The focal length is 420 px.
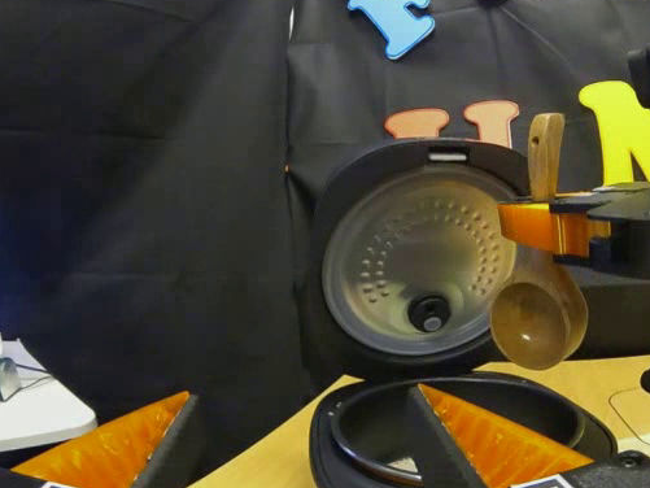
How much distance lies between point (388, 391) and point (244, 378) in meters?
0.718

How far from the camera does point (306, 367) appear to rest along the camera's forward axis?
1026 millimetres

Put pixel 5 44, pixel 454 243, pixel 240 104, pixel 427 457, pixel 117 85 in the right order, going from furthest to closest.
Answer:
pixel 240 104 > pixel 117 85 > pixel 5 44 > pixel 454 243 > pixel 427 457

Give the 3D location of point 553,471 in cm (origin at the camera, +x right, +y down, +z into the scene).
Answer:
(6.0, 6.9, 8.1)

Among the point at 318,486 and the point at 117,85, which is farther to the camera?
the point at 117,85

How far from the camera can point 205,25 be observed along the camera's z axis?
851 millimetres

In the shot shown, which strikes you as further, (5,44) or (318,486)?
(5,44)

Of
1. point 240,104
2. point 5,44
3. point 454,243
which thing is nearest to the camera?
point 454,243

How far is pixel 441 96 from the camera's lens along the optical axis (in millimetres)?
843

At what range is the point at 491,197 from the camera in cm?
31.2

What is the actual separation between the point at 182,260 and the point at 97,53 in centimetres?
55.0

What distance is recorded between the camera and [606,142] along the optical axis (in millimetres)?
626

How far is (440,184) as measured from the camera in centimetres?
30.6

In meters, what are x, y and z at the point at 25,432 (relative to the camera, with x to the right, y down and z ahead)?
(-0.343, 0.258, 0.338)

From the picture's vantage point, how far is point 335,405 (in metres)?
0.309

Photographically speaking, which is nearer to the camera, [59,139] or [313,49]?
[59,139]

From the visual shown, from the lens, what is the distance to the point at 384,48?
35.84 inches

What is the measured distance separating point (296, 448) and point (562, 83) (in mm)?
849

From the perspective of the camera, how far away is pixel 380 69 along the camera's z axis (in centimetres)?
92.3

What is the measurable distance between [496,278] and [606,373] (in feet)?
1.588

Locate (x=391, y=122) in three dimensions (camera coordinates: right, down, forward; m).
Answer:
(0.156, -0.318, 0.911)

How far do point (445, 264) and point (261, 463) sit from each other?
1.067 ft

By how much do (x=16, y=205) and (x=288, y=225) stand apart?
641mm
